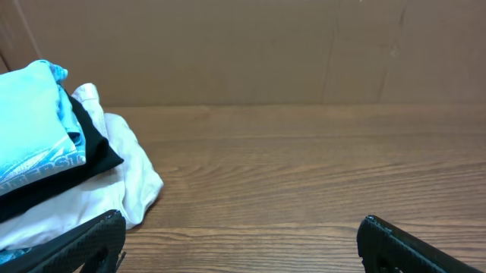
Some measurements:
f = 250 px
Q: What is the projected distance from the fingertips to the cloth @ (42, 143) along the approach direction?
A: 12.4cm
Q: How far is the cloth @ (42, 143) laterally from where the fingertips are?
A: left 18.1cm
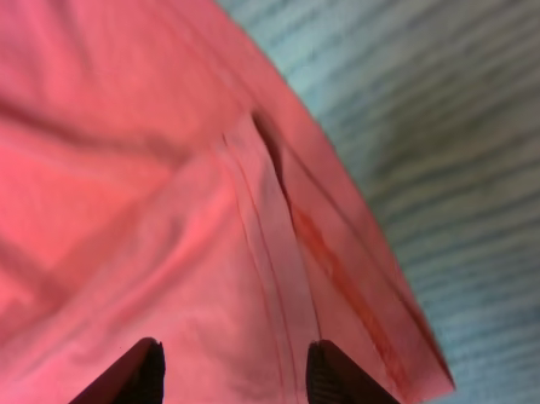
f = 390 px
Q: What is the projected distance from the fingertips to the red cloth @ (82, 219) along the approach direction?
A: 9.1cm
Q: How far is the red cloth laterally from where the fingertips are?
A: left 7.0cm
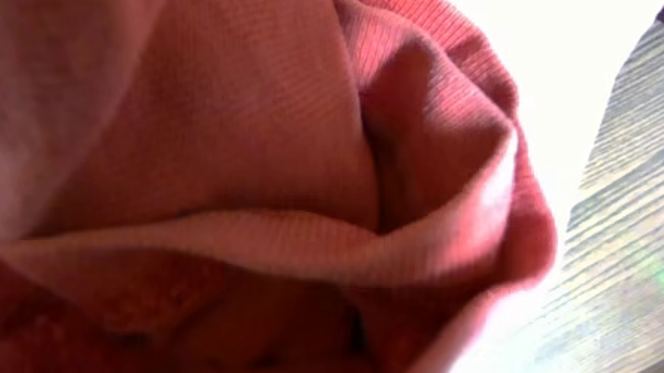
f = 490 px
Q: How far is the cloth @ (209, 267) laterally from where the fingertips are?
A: left 0.9cm
